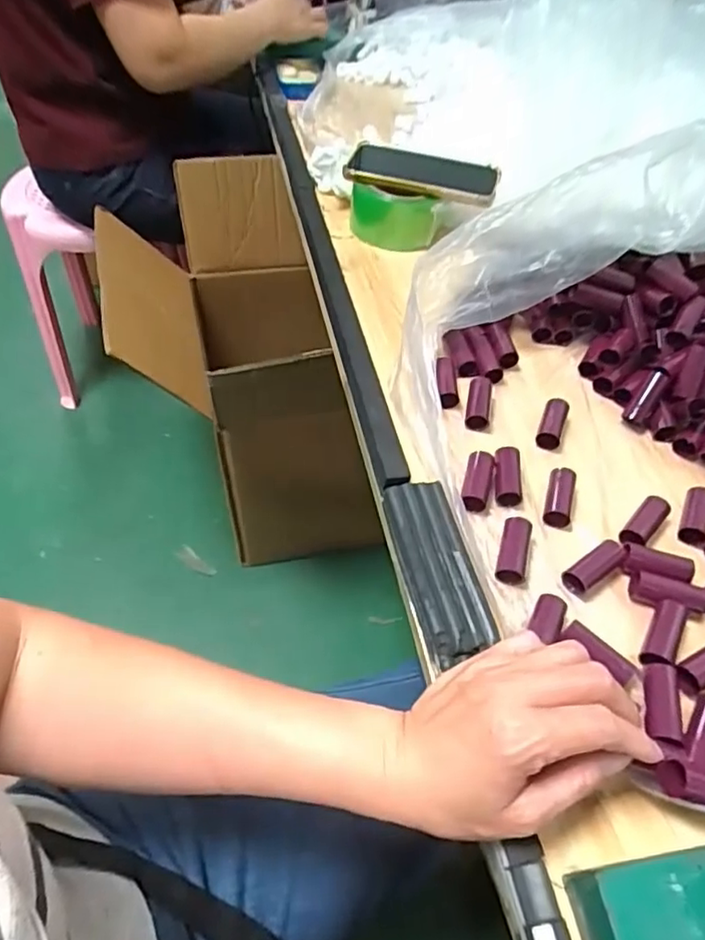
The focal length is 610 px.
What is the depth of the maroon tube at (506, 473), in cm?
47.2
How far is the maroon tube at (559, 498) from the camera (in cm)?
47.2
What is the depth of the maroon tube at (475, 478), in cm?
47.0
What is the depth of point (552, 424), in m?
0.516
